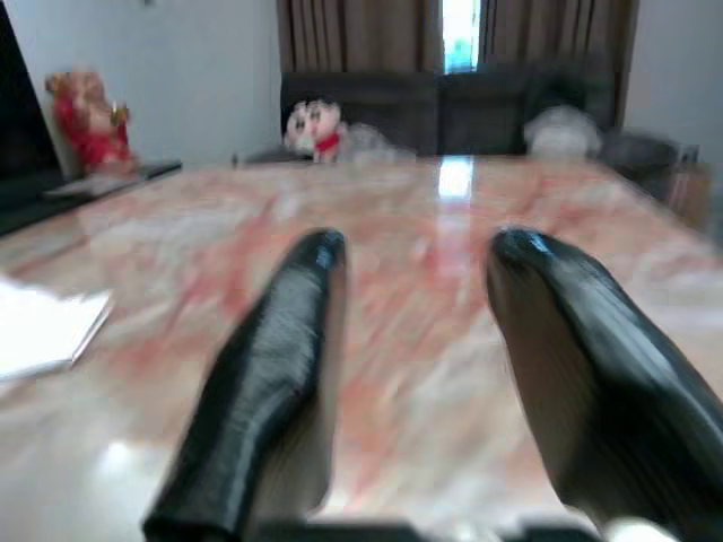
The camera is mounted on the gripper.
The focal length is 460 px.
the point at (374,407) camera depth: 27.6 centimeters
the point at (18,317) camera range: 36.1 centimeters
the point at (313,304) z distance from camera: 6.8 centimeters
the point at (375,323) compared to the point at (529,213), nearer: the point at (375,323)
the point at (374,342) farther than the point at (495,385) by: 5.2 centimeters
